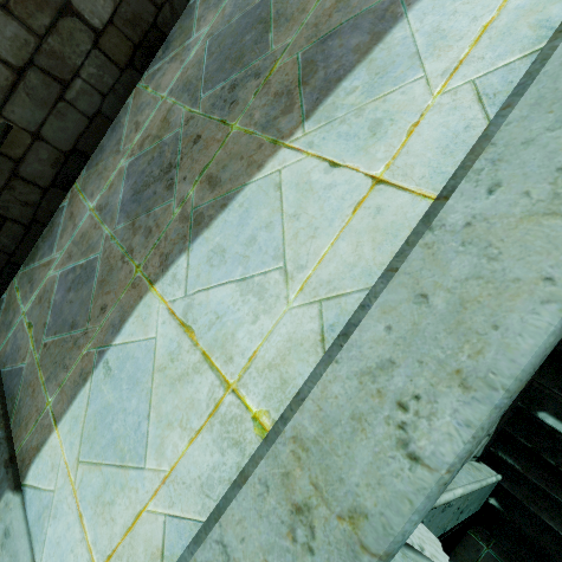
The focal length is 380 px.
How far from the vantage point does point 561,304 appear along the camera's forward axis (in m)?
1.17

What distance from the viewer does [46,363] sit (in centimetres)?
281

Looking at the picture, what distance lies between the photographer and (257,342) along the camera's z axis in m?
1.80

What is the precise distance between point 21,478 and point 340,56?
3.38 meters

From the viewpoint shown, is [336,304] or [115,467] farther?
[115,467]

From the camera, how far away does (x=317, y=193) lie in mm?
1901

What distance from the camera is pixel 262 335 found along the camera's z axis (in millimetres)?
1800

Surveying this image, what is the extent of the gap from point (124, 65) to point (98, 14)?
0.45 m

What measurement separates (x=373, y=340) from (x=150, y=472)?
1326 millimetres

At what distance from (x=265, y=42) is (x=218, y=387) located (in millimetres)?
2348

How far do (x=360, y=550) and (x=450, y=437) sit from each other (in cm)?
45

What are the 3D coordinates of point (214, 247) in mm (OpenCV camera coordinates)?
(-395, -197, 2187)

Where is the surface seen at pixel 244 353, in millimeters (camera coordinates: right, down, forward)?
(-182, 343, 1822)

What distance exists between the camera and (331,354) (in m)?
1.49

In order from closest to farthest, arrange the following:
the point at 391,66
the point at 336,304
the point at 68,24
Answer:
the point at 336,304, the point at 391,66, the point at 68,24

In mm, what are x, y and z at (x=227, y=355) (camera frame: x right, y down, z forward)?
(-270, 365, 1872)

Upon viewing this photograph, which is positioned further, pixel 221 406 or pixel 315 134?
pixel 315 134

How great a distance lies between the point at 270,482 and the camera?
145 cm

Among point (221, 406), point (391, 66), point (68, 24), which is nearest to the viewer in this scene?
point (221, 406)

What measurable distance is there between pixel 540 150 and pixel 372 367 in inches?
36.1

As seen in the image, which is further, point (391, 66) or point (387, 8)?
point (387, 8)

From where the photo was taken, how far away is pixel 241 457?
64.9 inches

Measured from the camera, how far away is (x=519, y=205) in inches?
51.5
